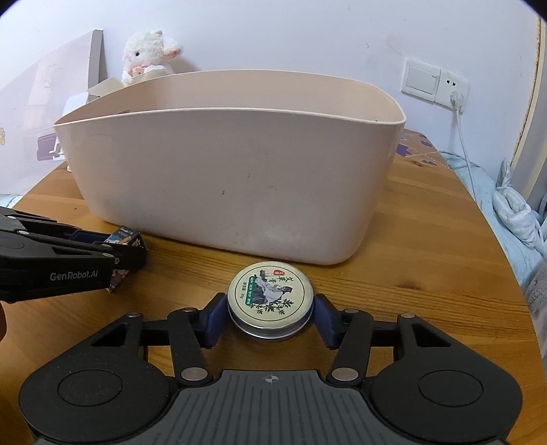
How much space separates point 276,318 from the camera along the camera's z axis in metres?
0.13

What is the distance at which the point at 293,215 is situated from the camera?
15.2cm

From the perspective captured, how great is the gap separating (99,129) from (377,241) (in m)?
0.24

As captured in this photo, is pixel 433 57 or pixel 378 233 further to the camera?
pixel 433 57

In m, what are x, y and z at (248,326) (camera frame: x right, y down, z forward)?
(-0.012, 0.043, 0.126)

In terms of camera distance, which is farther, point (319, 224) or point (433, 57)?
point (433, 57)

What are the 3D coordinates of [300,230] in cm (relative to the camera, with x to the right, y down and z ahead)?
(1.8, -0.7, 16.0)

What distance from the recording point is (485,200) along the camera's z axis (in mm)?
389

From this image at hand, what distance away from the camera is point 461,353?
5.6 centimetres

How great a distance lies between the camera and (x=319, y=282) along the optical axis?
188mm

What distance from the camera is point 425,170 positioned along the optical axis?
0.34 meters

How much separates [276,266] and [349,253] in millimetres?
55

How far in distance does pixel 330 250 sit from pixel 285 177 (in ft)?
0.21

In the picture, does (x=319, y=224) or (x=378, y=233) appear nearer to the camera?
(x=319, y=224)

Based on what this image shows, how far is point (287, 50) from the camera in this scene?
0.45 meters

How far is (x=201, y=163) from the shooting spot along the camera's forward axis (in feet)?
0.44

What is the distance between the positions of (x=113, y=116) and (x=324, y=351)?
0.20m

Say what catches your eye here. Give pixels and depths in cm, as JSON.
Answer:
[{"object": "cream printed lid", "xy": [269, 294], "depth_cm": 13.8}]
